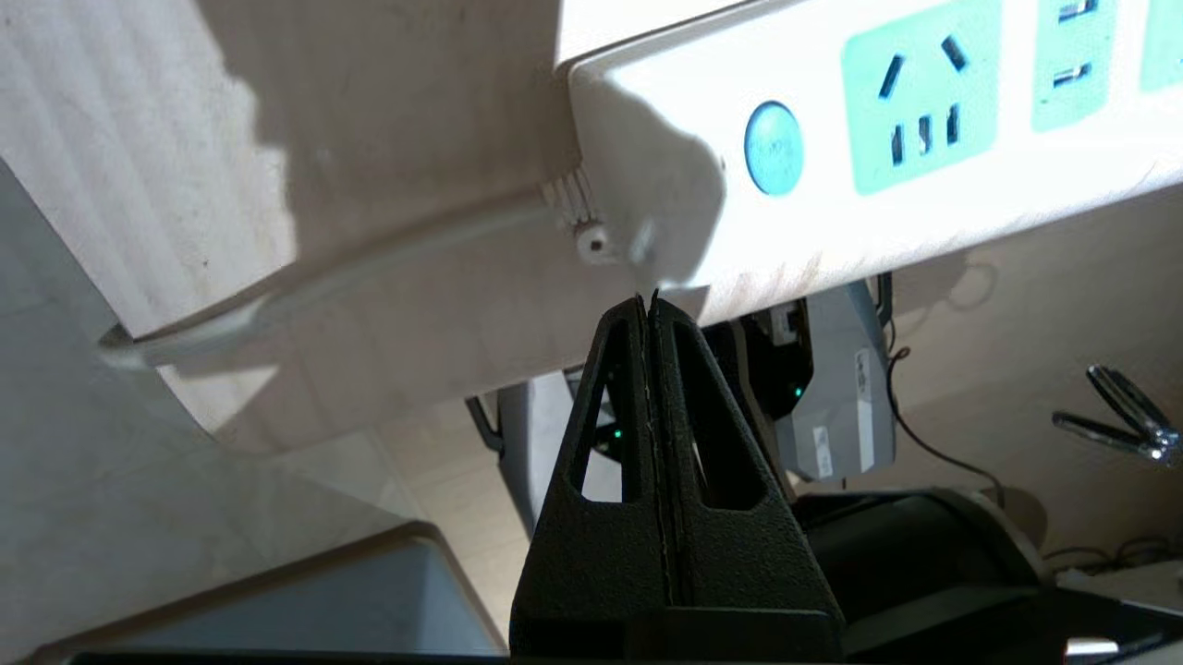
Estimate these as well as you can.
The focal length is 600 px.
(1) Nudging the power strip so it sits further from the image's vertical centre line means moving it which way, right or left?
Solution: Right
(2) Which side edge of the frame is the power strip closest to: right or left?
Solution: Right
